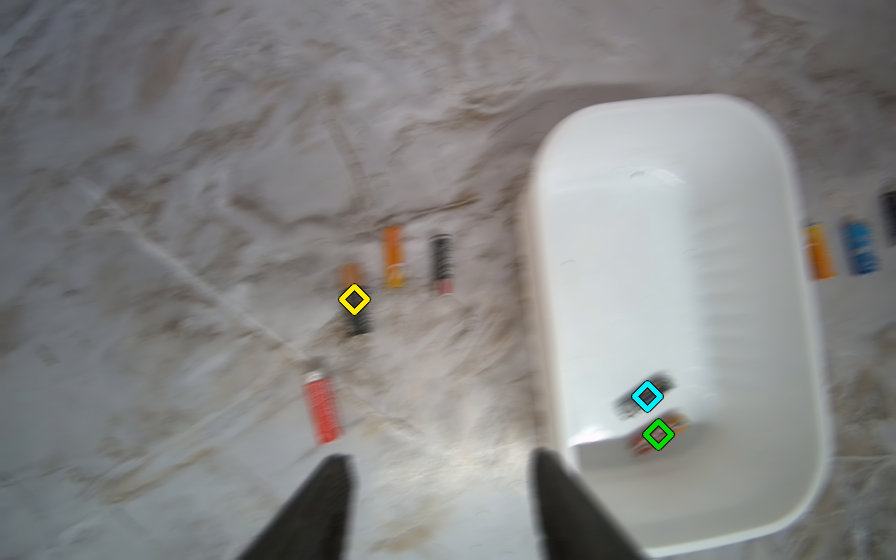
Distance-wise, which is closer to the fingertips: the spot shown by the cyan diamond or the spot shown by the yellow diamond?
spot shown by the yellow diamond
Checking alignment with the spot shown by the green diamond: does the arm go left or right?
right
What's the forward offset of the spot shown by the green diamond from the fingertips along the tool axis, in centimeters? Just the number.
10.4
